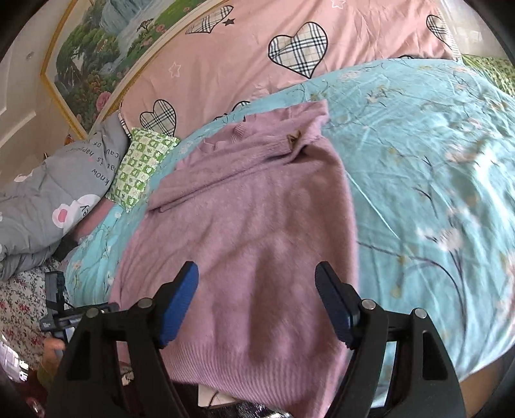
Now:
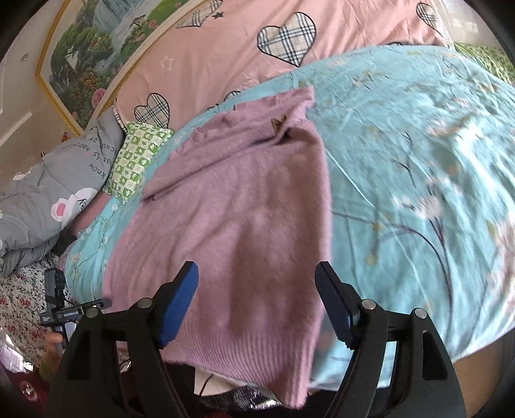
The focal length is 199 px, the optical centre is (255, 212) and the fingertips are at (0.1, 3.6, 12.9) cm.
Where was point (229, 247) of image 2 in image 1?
[247, 272]
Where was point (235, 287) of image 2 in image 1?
[255, 315]
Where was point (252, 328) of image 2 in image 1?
[275, 357]
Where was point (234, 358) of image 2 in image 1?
[253, 383]
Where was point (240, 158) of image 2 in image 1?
[254, 174]
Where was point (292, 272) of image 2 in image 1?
[319, 305]
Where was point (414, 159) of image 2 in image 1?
[435, 187]
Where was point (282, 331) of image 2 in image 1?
[307, 360]
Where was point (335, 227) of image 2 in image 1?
[361, 258]
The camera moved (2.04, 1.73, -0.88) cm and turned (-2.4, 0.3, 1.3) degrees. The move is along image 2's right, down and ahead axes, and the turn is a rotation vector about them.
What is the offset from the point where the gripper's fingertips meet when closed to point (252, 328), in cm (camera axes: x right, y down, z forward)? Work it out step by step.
In image 1: (275, 357)
Lens distortion: too large to triangulate
Depth ≈ 14.4 cm
Right of the camera ≈ -0.3 cm
Down from the camera ≈ 9.6 cm
Offset = (right, down, depth) − fingertips = (-0.3, 9.6, 14.4) − (0.1, 3.6, 12.9) = (-0.4, 6.0, 1.5) cm
Between the fingers? no
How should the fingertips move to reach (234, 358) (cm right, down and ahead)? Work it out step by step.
In image 1: (253, 383)
Lens distortion: too large to triangulate
Depth ≈ 14.1 cm
Right of the camera ≈ -1.9 cm
Down from the camera ≈ 13.0 cm
Offset = (right, down, depth) − fingertips = (-1.9, 13.0, 14.1) − (0.1, 3.6, 12.9) = (-2.0, 9.4, 1.2) cm
Between the fingers? no
